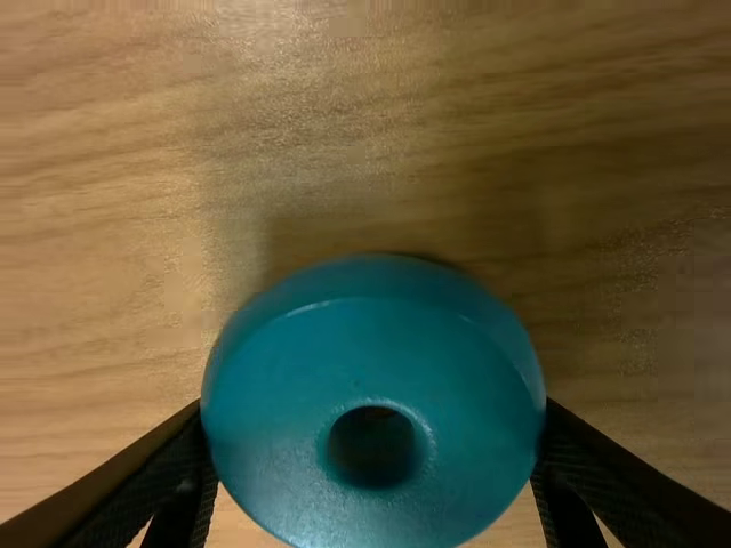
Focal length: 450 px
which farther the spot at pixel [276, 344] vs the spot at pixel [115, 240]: spot at pixel [115, 240]
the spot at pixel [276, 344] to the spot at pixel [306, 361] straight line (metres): 0.005
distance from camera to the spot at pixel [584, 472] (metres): 0.063
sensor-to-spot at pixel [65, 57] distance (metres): 0.079
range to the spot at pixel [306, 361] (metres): 0.068
